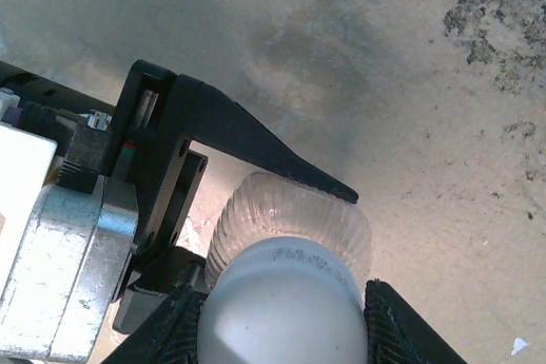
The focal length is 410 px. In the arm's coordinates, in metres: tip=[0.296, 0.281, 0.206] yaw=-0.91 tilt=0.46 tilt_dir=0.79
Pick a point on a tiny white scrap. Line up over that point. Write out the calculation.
Tiny white scrap: pixel (520, 344)
Where the gripper would land: (283, 304)
Error right in the image ≈ 0.152 m
Error up in the image ≈ -0.102 m
Image right, in the arm's axes = (cos(yaw), sin(yaw)) = (cos(-0.91), sin(-0.91)) = (0.614, -0.790)
Image up, in the arm's axes = (-sin(yaw), cos(yaw)) = (0.790, 0.614)
Move = error right × image right + error up × image up = 0.152 × (0.614, -0.790) + (-0.102) × (0.790, 0.614) = (0.013, -0.183) m
New position = tip + move = (0.296, 0.281) + (0.013, -0.183) = (0.309, 0.098) m
Distance to move = √(0.013² + (-0.183)²) = 0.183 m
Lined up to begin with (within 0.02 m)? 0.183 ≥ 0.02, so no
